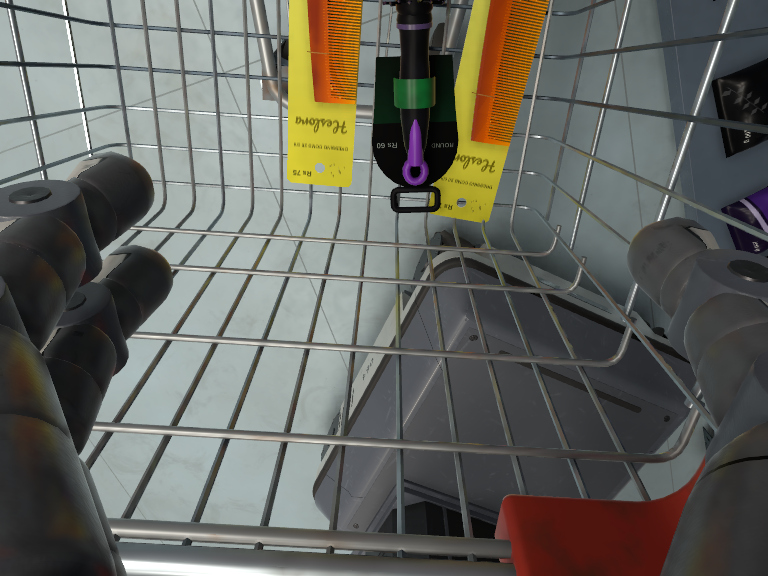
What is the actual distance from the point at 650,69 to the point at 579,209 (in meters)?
0.64

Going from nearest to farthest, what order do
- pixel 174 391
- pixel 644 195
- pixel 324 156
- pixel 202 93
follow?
1. pixel 324 156
2. pixel 202 93
3. pixel 644 195
4. pixel 174 391

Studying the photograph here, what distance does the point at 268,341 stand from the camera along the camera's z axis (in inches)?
10.99

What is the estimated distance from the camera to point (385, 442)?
8.68 inches

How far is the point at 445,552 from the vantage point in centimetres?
18.1

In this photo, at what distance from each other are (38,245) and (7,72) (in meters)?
1.01

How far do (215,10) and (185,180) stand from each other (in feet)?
0.90

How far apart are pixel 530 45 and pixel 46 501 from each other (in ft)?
1.37

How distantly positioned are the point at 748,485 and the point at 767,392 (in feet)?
0.06

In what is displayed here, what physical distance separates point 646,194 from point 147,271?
97.3cm

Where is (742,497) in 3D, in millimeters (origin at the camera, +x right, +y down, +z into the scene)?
(41, 24, 62)

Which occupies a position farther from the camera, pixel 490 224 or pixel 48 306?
pixel 490 224

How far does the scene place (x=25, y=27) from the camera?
836 millimetres

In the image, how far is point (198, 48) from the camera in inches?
33.32

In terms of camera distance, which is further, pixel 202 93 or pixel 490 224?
pixel 490 224

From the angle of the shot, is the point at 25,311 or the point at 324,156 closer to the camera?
the point at 25,311

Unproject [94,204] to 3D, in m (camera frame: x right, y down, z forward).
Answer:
(-0.055, -0.016, 0.104)

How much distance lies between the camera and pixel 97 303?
0.360 feet

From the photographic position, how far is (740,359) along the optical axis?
0.283 feet

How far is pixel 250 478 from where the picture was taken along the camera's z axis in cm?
123.6

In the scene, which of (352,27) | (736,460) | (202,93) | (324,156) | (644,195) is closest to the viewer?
(736,460)

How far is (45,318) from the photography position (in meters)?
0.08

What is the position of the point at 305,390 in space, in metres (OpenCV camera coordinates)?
(-0.162, 0.212, 1.128)
